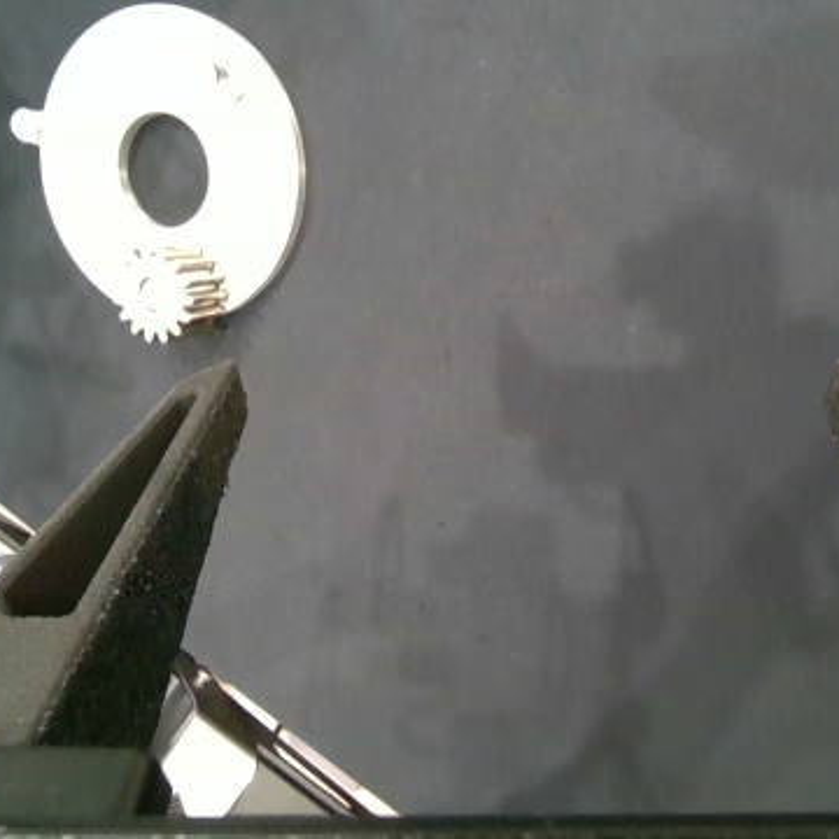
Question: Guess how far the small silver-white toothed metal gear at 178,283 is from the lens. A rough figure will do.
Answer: 32 cm.

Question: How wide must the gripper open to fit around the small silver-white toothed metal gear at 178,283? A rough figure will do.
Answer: The small silver-white toothed metal gear at 178,283: about 4 cm.

